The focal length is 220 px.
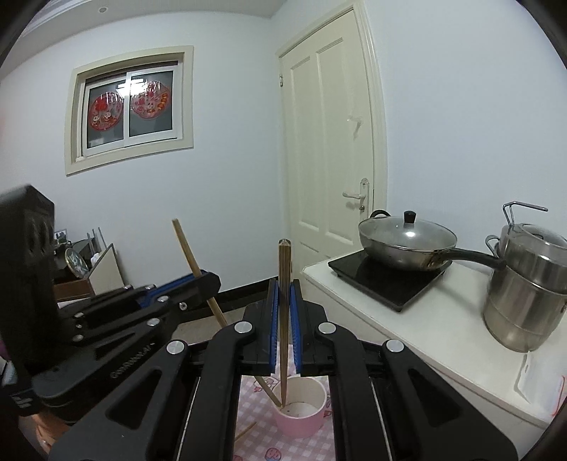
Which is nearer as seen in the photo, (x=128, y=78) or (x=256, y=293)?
(x=128, y=78)

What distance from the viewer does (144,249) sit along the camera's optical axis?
1378 mm

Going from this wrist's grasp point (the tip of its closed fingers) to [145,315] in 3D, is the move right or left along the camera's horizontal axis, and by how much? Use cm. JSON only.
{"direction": "left", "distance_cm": 7.4}

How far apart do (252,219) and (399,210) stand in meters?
1.143

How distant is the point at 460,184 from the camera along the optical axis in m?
0.568

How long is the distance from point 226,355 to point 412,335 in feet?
1.508

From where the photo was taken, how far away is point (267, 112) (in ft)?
5.063

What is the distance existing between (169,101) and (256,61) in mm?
752

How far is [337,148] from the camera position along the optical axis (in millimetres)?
1112

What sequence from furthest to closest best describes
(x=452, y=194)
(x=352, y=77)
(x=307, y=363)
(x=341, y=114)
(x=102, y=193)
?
1. (x=102, y=193)
2. (x=341, y=114)
3. (x=352, y=77)
4. (x=452, y=194)
5. (x=307, y=363)

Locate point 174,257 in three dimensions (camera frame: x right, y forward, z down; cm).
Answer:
(-81.3, 150.0, 19.4)

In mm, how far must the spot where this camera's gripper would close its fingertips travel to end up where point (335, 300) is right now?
477

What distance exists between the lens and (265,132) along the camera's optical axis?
5.189 feet

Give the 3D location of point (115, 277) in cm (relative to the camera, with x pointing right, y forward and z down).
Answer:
(-109.7, 111.5, 30.1)

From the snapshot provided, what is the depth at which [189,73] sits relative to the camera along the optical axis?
1.193 m

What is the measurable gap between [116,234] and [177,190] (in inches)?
22.80

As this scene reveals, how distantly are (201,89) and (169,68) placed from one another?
1.231 feet

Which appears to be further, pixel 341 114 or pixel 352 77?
pixel 341 114

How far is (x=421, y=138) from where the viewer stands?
0.668m

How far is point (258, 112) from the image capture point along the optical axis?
1512mm

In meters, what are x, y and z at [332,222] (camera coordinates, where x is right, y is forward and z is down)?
(0.298, 1.288, -0.051)

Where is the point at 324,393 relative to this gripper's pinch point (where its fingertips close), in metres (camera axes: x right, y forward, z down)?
(0.058, 0.111, 0.189)

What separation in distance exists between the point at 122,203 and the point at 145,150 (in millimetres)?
401

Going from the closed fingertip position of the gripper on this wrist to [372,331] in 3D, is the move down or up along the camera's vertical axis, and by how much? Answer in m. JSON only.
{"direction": "down", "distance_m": 0.196}

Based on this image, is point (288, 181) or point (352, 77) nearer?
point (352, 77)

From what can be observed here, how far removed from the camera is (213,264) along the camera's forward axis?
1660 millimetres

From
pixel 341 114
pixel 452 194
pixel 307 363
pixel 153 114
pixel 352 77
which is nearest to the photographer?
pixel 307 363
